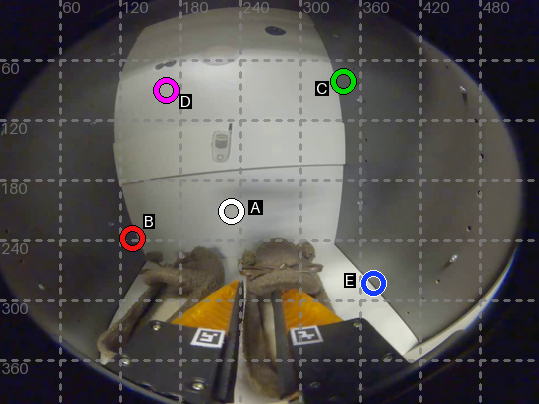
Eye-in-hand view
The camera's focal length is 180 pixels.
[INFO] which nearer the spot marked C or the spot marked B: the spot marked C
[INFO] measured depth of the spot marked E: 19.7 centimetres
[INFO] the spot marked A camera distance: 25.8 centimetres
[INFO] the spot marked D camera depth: 17.9 centimetres
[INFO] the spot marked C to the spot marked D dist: 25.3 centimetres
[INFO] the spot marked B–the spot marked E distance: 37.0 centimetres
